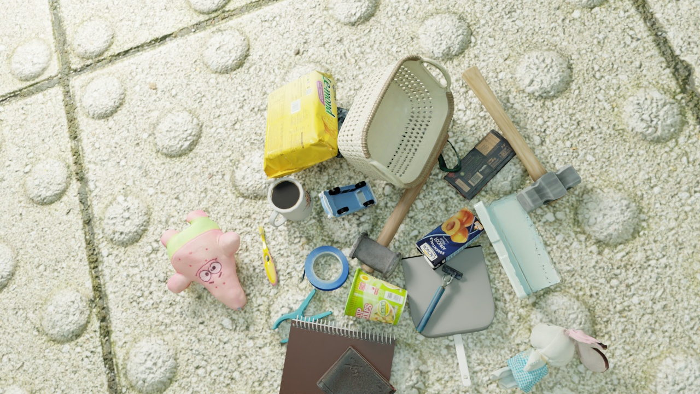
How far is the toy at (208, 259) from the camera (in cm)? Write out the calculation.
Edge pixels: (164, 231), (242, 307)
Actual size: about 22.9 cm
Apparent size = sqrt((242 - 164)^2 + (307 - 231)^2) = 109 px
Focal length: about 500 px
Depth = focal length * actual size / apparent size = 500 * 22.9 / 109 = 105.0 cm
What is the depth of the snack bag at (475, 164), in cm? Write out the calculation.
Edge pixels: (506, 139), (456, 190)
Actual size: about 14.9 cm
Apparent size = sqrt((506 - 456)^2 + (190 - 139)^2) = 71 px
Depth = focal length * actual size / apparent size = 500 * 14.9 / 71 = 104.9 cm
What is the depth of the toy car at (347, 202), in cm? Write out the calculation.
Edge pixels: (322, 207), (372, 190)
Actual size: about 10.6 cm
Apparent size = sqrt((372 - 322)^2 + (207 - 190)^2) = 53 px
Depth = focal length * actual size / apparent size = 500 * 10.6 / 53 = 100.0 cm
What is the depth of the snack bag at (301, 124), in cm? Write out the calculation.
Edge pixels: (301, 76), (301, 170)
Actual size: about 19.6 cm
Apparent size = 170 - 76 = 94 px
Depth = focal length * actual size / apparent size = 500 * 19.6 / 94 = 104.3 cm
